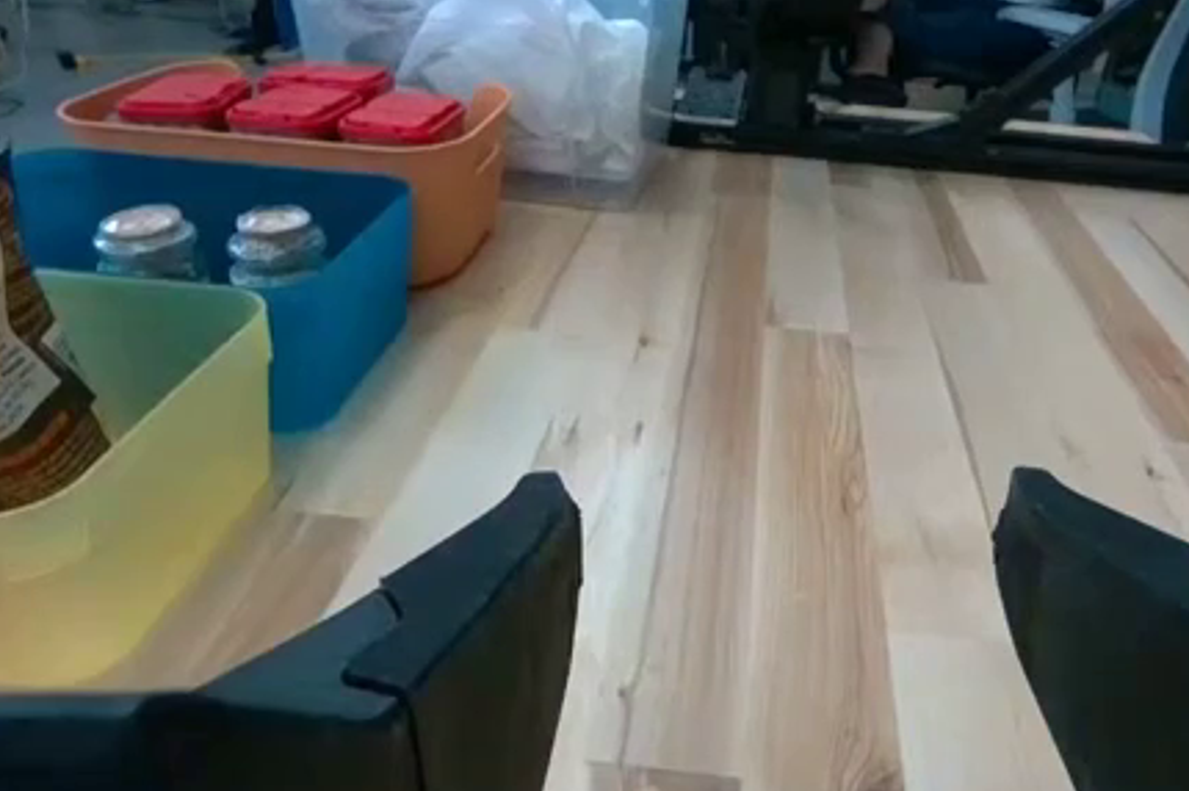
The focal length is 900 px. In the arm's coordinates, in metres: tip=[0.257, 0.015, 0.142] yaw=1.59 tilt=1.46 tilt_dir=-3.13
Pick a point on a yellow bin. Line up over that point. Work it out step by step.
Yellow bin: pixel (45, 579)
Going straight down, the gripper lands: below the image
Gap right in the image: about -0.178 m
Gap up in the image: about 0.093 m
Image right, in the arm's axes = (cos(yaw), sin(yaw)) = (cos(1.59), sin(1.59)) = (-0.019, 1.000)
Image up, in the arm's axes = (-sin(yaw), cos(yaw)) = (-1.000, -0.019)
Move = gap right * image right + gap up * image up = -0.178 * (-0.019, 1.000) + 0.093 * (-1.000, -0.019) = (-0.090, -0.180) m
Target = tip + move = (0.257, 0.015) + (-0.090, -0.180) = (0.167, -0.165) m
Distance to move = sqrt((-0.090)^2 + (-0.180)^2) = 0.201 m
Lined up before moving (within 0.02 m)? 0.201 >= 0.02, so no
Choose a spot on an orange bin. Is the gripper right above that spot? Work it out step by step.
Orange bin: pixel (452, 170)
Going straight down, the gripper lands: below the image
Gap right in the image: about -0.138 m
Gap up in the image: about 0.370 m
Image right, in the arm's axes = (cos(yaw), sin(yaw)) = (cos(1.59), sin(1.59)) = (-0.019, 1.000)
Image up, in the arm's axes = (-sin(yaw), cos(yaw)) = (-1.000, -0.019)
Move = gap right * image right + gap up * image up = -0.138 * (-0.019, 1.000) + 0.370 * (-1.000, -0.019) = (-0.367, -0.145) m
Target = tip + move = (0.257, 0.015) + (-0.367, -0.145) = (-0.110, -0.130) m
Distance to move = sqrt((-0.367)^2 + (-0.145)^2) = 0.395 m
Lined up (within 0.02 m)? 0.395 >= 0.02, so no
